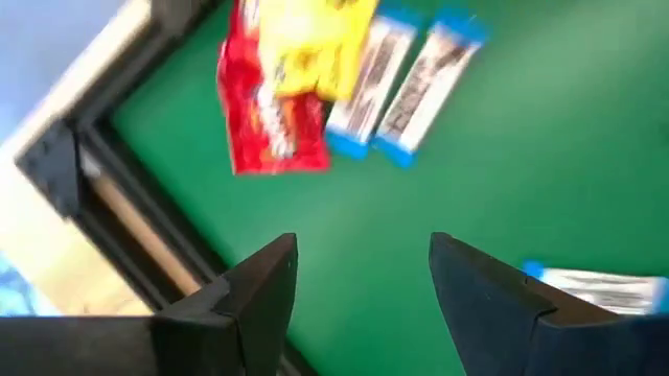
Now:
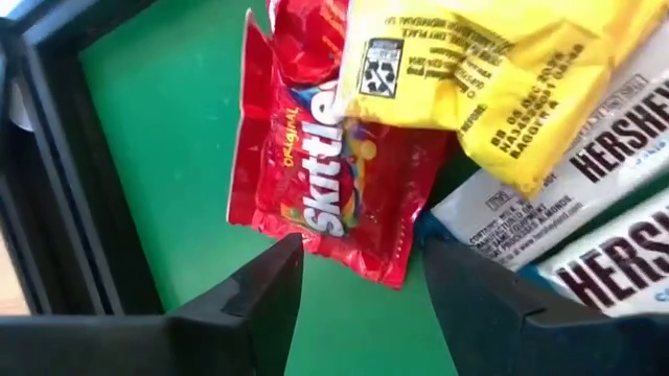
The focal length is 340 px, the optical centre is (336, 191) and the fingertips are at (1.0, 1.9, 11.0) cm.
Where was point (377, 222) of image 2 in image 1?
[306, 138]
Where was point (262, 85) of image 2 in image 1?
[230, 96]
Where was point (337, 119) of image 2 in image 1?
[272, 97]
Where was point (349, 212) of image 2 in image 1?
[293, 139]
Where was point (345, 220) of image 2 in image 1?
[292, 143]
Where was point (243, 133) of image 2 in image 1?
[229, 125]
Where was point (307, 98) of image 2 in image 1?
[255, 94]
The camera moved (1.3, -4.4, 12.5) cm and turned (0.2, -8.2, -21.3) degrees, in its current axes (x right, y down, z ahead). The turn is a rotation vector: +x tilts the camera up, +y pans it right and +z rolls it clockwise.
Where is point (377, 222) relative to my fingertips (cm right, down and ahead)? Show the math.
Same point in image 1: (306, 138)
Lens distortion: small
With the camera's turn undone = (306, 138) rotated by (-0.2, 8.2, 21.3) degrees = (375, 141)
Disparity in y = 141 - 222 = -81 px
Pixels from centre = 141 - 191 = -50 px
Depth = (focal length * move down - pixels from centre * move ahead) / disparity = (340 * (-4.4) - (-50) * 12.5) / (-81) = (-1496 - (-625)) / (-81) = -871 / (-81) = 10.8 cm
Right of the camera = (x - centre x) * depth / focal length = (377 - 336) * 10.8 / 340 = 1.3 cm
Down from the camera = (y - centre y) * depth / focal length = (222 - 191) * 10.8 / 340 = 1.0 cm
Offset = (right, down, depth) - fingertips = (1.3, 1.0, 10.8) - (1.0, 1.9, 11.0) = (0.3, -0.9, -0.2) cm
Between the fingers? yes
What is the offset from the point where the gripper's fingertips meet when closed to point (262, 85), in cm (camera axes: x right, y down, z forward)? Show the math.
Same point in image 1: (230, 96)
Lens distortion: small
With the camera's turn undone = (230, 96) rotated by (-0.2, 8.2, 21.3) degrees = (320, 77)
Disparity in x = 320 - 262 = 58 px
Pixels from centre = 320 - 336 = -16 px
Depth = (focal length * move right - pixels from centre * move ahead) / disparity = (340 * 1.3 - (-16) * 12.5) / 58 = (442 - (-200)) / 58 = 642 / 58 = 11.1 cm
Right of the camera = (x - centre x) * depth / focal length = (262 - 336) * 11.1 / 340 = -2.4 cm
Down from the camera = (y - centre y) * depth / focal length = (85 - 191) * 11.1 / 340 = -3.5 cm
Offset = (right, down, depth) - fingertips = (-2.4, -3.5, 11.1) - (1.0, 1.9, 11.0) = (-3.4, -5.4, 0.1) cm
Between the fingers? no
